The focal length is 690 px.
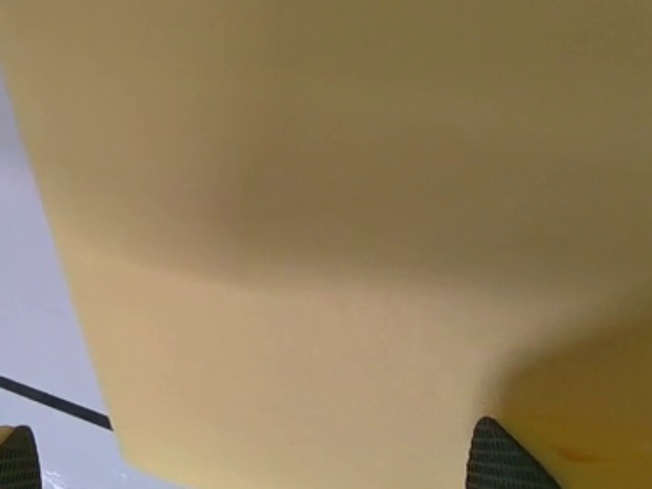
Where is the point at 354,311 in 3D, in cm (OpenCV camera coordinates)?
(0.4, 1.0, 10.4)

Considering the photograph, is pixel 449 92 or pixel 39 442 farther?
pixel 39 442

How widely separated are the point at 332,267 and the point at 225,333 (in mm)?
26

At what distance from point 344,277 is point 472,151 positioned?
0.03m

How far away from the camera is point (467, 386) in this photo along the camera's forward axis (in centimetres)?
10.3

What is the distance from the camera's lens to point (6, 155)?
0.12 metres

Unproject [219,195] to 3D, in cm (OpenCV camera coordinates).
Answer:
(-1.6, -0.7, 10.4)

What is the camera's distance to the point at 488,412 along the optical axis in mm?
103

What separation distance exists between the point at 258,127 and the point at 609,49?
1.74 inches

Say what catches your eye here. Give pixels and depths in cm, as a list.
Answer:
- sheet (344,125): 9.1 cm

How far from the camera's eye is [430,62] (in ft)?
0.27

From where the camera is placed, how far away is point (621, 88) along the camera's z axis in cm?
7.6

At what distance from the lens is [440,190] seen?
90 mm

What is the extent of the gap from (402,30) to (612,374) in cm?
5.0

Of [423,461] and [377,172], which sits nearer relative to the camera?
[377,172]

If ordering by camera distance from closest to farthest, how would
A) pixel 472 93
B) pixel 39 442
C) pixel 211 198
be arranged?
1. pixel 472 93
2. pixel 211 198
3. pixel 39 442

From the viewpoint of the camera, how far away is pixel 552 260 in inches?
3.48

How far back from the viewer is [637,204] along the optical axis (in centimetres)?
8.2
